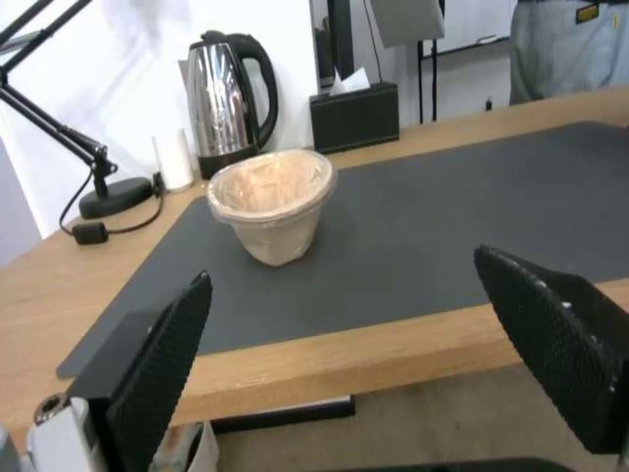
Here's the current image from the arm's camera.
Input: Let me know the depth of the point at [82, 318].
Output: Around 0.346 m.
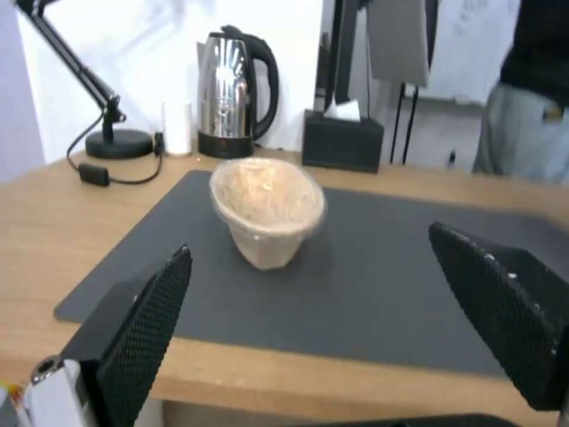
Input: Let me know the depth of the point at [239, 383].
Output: Around 0.232 m.
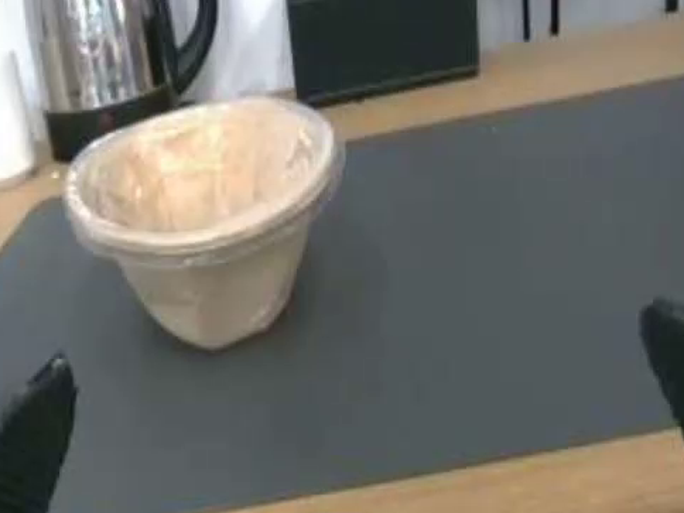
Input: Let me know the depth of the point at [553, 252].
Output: Around 0.383 m.
